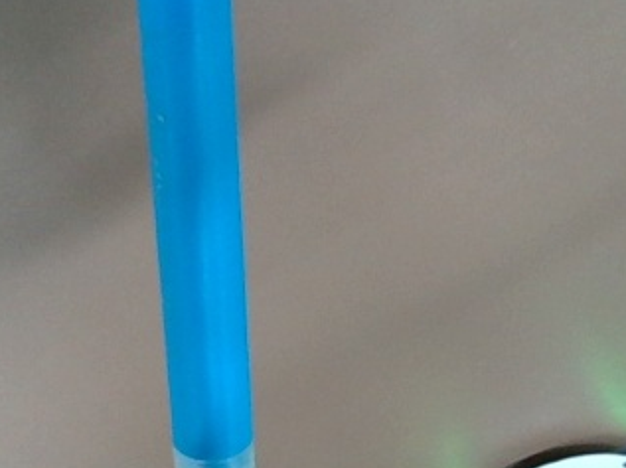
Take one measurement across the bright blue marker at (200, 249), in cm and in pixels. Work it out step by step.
True size ≈ 1.4 cm
Edge pixels: (156, 252), (243, 247)
Apparent size = sqrt((243 - 156)^2 + (252 - 247)^2) = 87 px
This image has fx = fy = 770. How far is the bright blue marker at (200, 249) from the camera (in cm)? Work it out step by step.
Distance from the camera = focal length * true size / apparent size = 770 * 1.4 / 87 = 12.4 cm
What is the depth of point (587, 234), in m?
0.437
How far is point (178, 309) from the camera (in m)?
0.128
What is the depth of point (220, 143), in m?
0.120
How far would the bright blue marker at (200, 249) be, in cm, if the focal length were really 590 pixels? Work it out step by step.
Distance from the camera = focal length * true size / apparent size = 590 * 1.4 / 87 = 9.5 cm
